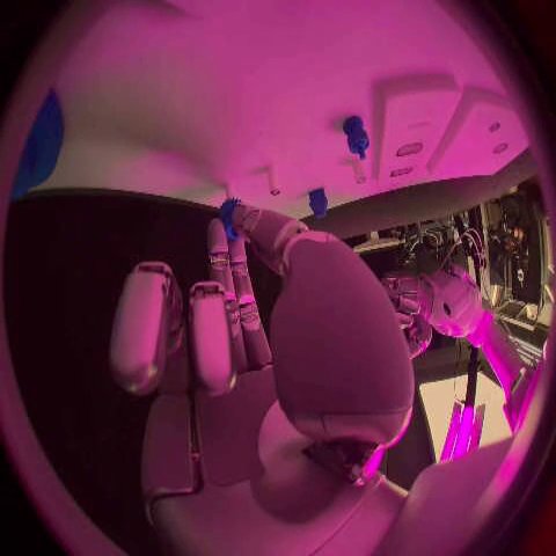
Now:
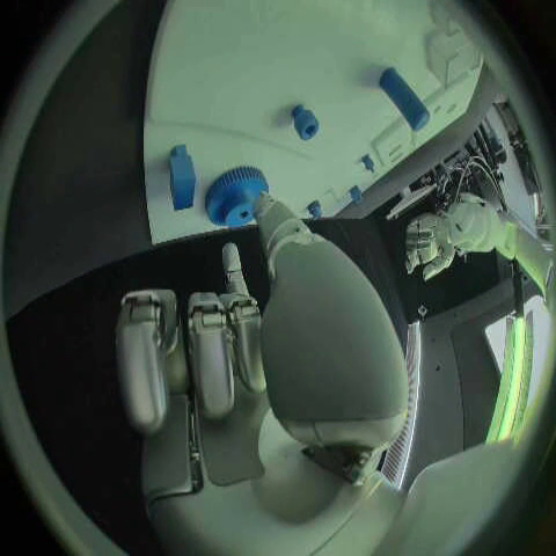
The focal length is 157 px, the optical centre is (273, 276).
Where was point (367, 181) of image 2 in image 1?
[342, 191]
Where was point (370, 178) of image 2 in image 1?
[347, 188]
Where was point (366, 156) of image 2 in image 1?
[357, 120]
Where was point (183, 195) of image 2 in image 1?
moved
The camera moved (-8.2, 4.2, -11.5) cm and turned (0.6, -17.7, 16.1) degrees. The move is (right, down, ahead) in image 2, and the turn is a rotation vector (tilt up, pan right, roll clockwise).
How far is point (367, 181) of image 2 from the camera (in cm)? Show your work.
Same point in image 1: (342, 191)
Lens distortion: too large to triangulate
Estimated depth ~ 25.8 cm
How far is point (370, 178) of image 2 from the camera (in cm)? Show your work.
Same point in image 1: (347, 188)
Lens distortion: too large to triangulate
Estimated depth ~ 25.1 cm
